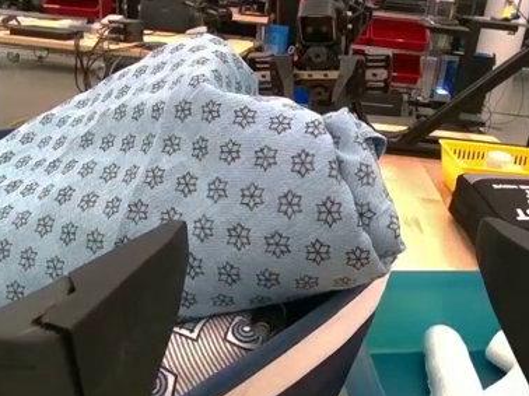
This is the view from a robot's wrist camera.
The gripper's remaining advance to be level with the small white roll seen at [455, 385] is 11.7 cm.
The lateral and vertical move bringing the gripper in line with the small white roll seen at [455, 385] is 9.1 cm right and 16.6 cm down.
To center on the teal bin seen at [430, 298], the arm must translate right.
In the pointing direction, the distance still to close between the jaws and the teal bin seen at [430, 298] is 18.2 cm.
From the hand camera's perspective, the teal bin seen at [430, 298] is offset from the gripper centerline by 15.0 cm down.
